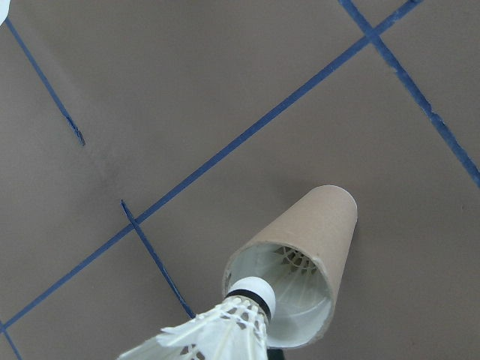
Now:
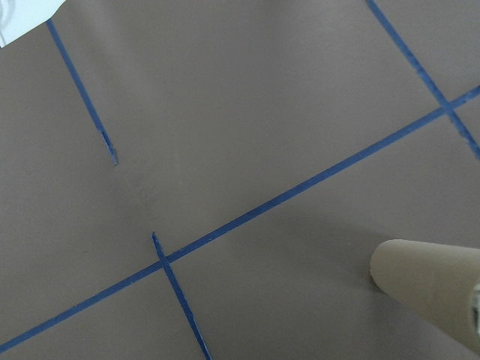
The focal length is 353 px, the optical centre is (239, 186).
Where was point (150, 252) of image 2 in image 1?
[122, 217]
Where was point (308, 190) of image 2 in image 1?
[240, 146]
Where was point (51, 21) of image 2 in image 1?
[9, 19]
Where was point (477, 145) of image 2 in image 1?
[406, 74]
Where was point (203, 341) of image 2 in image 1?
[174, 286]
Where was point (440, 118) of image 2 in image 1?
[365, 48]
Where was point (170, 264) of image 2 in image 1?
[139, 225]
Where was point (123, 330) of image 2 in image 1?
[116, 279]
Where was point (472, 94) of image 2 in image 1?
[399, 12]
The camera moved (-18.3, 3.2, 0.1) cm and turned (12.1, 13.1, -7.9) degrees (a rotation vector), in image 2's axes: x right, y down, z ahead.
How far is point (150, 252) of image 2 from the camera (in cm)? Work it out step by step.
Same point in image 1: (122, 217)
Lens distortion: small
With the camera's turn undone = (122, 217) rotated by (-12.1, -13.1, 7.9) degrees = (7, 278)
Parallax in x = 7 - 150 = -143 px
Pixels from centre = 7 - 239 = -232 px
Depth = (focal length · move right - pixels from centre · move ahead) / parallax = (353 · (-18.3) - (-232) · 0.1) / (-143) = (-6459.9 - (-23.2)) / (-143) = -6436.7 / (-143) = 45.0 cm
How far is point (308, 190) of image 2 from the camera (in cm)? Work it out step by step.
Same point in image 1: (240, 146)
Lens distortion: small
With the camera's turn undone = (240, 146) rotated by (-12.1, -13.1, 7.9) degrees = (158, 216)
Parallax in x = 158 - 308 = -150 px
Pixels from centre = 158 - 239 = -81 px
Depth = (focal length · move right - pixels from centre · move ahead) / parallax = (353 · (-18.3) - (-81) · 0.1) / (-150) = (-6459.9 - (-8.1)) / (-150) = -6451.8 / (-150) = 43.0 cm
